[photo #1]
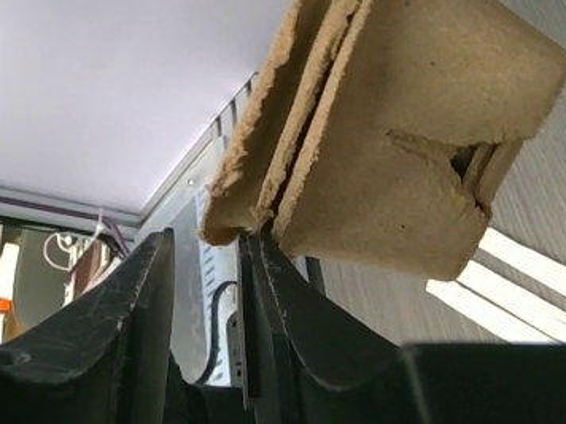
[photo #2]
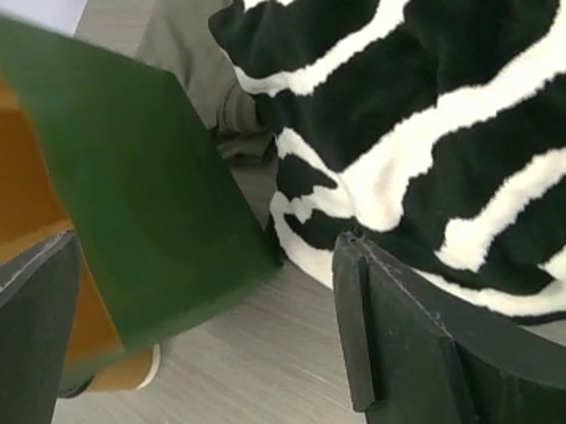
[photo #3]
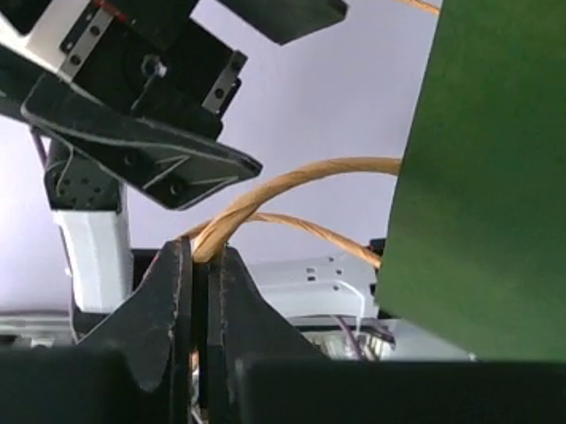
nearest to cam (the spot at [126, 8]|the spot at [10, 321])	The spot at [126, 8].
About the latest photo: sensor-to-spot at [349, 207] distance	1006 millimetres.
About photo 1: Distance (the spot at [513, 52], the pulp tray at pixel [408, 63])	23 millimetres.
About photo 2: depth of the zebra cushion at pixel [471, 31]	279 millimetres.
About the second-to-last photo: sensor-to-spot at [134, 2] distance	829 millimetres.
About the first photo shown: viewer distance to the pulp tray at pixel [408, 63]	149 millimetres.
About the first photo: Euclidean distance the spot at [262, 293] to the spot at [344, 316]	16 millimetres.
